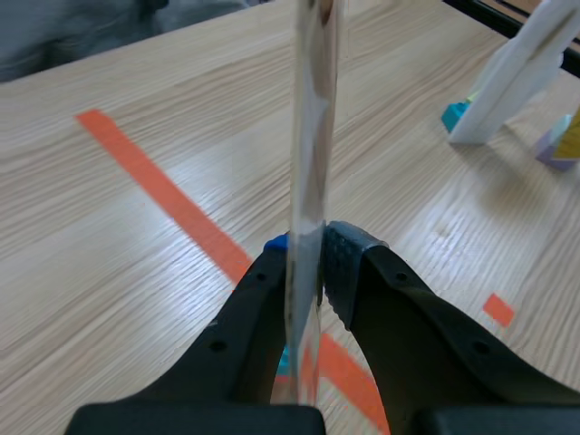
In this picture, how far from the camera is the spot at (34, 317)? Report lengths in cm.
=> Roughly 19.4 centimetres.
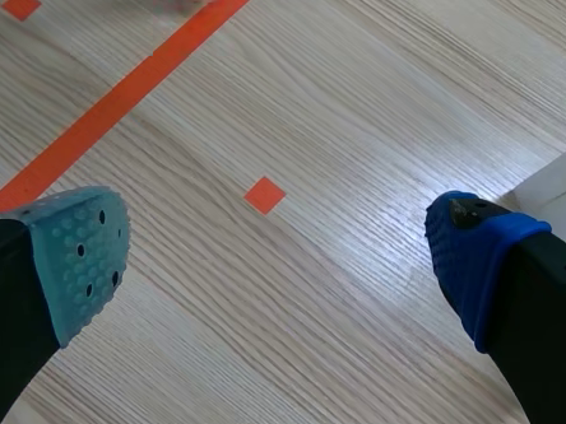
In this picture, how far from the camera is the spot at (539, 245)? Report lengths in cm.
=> Roughly 8.9 centimetres.
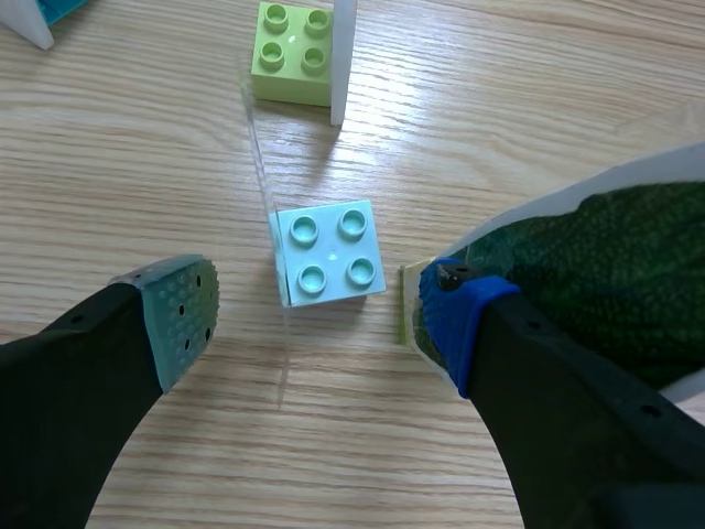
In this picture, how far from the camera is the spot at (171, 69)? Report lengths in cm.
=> Roughly 18.5 centimetres.
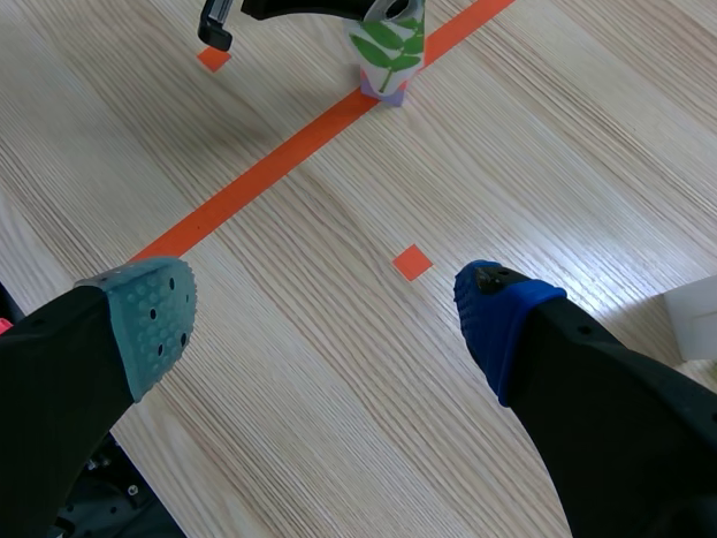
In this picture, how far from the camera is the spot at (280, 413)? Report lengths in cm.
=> Roughly 27.9 centimetres.
